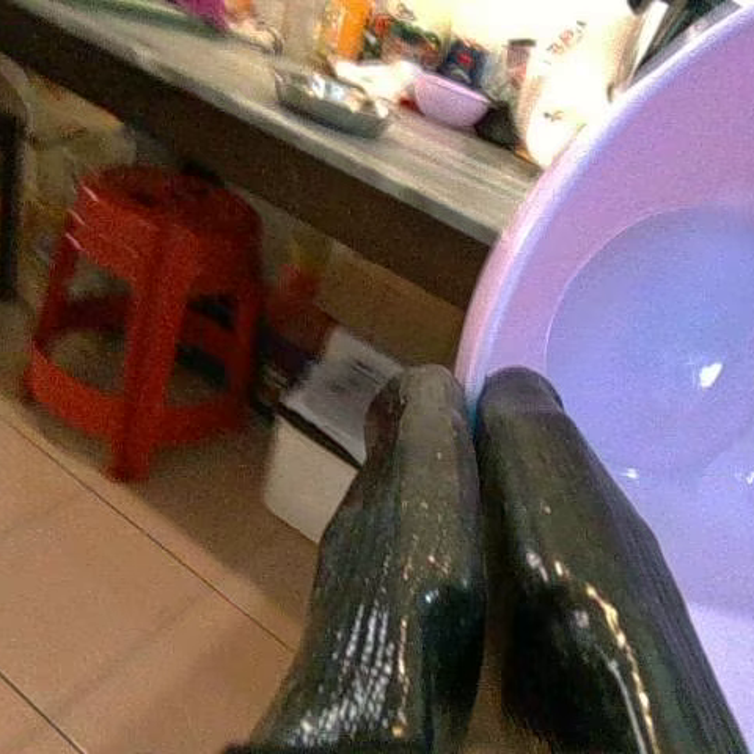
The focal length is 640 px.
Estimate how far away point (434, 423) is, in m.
0.075
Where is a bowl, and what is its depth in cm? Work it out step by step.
Location: (443, 101)
Edge pixels: (414, 88), (482, 116)
Apparent span = √((482 - 414)² + (116 - 88)²) = 74 px
Real span ≈ 12.5 cm
Depth = focal length · real span / apparent span = 640 · 12.5 / 74 = 108.1 cm
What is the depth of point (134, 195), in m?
0.998
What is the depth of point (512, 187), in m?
0.805
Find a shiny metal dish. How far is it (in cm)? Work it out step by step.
Location: (329, 101)
Edge pixels: (276, 80), (387, 123)
Apparent span = √((387 - 276)² + (123 - 80)²) = 119 px
Real span ≈ 13.1 cm
Depth = focal length · real span / apparent span = 640 · 13.1 / 119 = 70.5 cm
